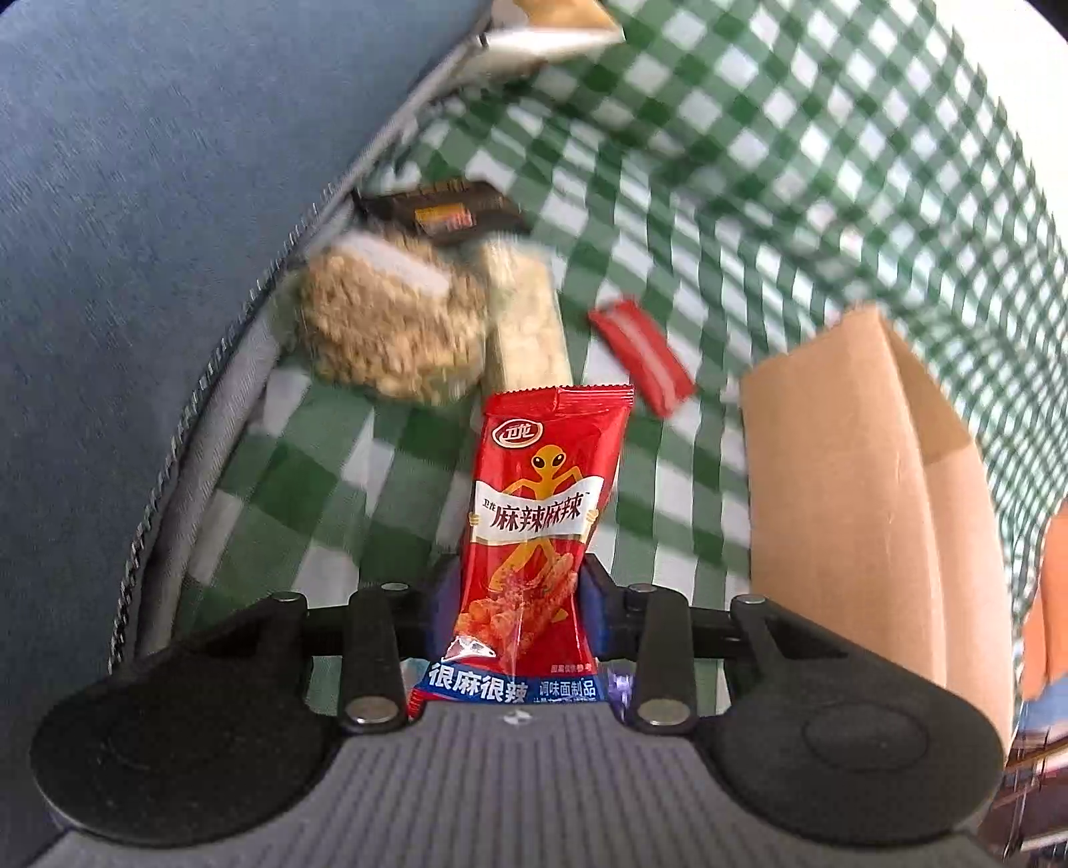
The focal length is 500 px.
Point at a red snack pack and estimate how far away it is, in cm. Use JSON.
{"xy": [625, 326], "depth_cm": 31.3}
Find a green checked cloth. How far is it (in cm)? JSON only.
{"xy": [754, 170], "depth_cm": 39.8}
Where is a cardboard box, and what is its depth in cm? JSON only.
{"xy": [869, 495], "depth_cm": 23.6}
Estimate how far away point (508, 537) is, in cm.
15.0
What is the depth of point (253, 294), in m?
0.168
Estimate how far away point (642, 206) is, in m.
0.411
